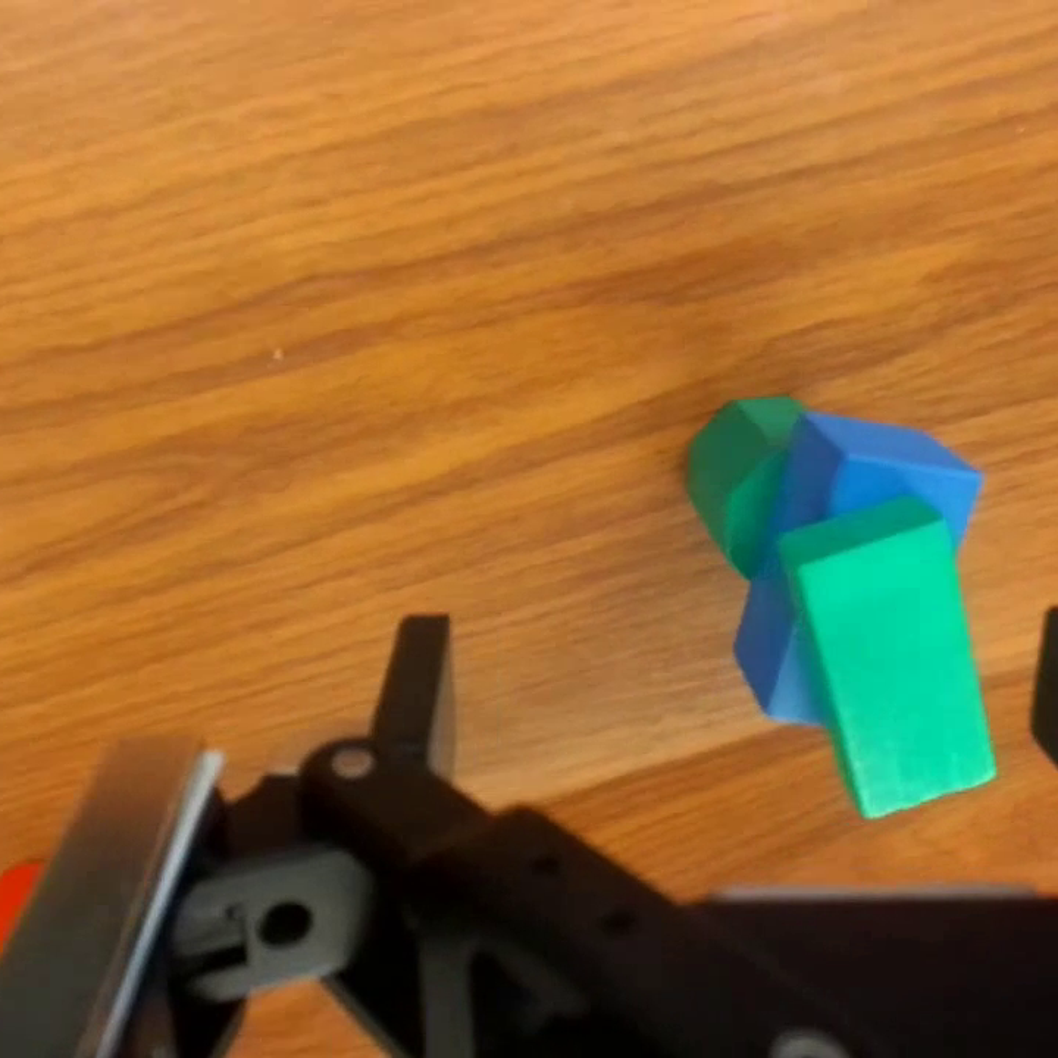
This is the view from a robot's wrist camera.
Which of the image's two halves, right or left, should you print if you want the green block near (x=870, y=567) out of the print? Answer: left
If a hook dragged the green block near (x=870, y=567) horizontally until it lined up with the picture's centre, would it move left or right? Answer: left
